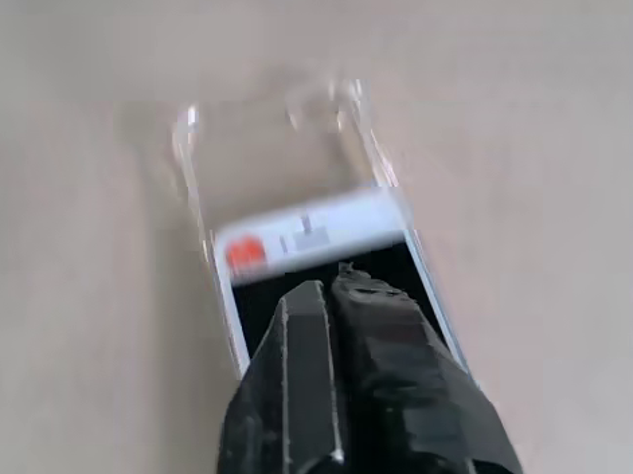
The point at column 261, row 200 is how far from the camera?
Approximately 16 cm.
I'd like the distance from the camera to the point at column 551, row 320.
Approximately 16 cm.
How far is the point at column 254, row 310 from me, looking through this camera?
Approximately 14 cm.
What's the camera's distance to the point at column 71, row 399?
Approximately 14 cm.
I need to know: is the point at column 159, row 206 over 8 cm from the camera?
Yes.
How far is the point at column 504, row 220 from me, looking through this camera?
Approximately 16 cm.
Give the depth of the point at column 397, row 235 relative to the camera.
Approximately 16 cm.
Distance between the point at column 254, row 310 and the point at column 551, row 320 please
Approximately 9 cm.
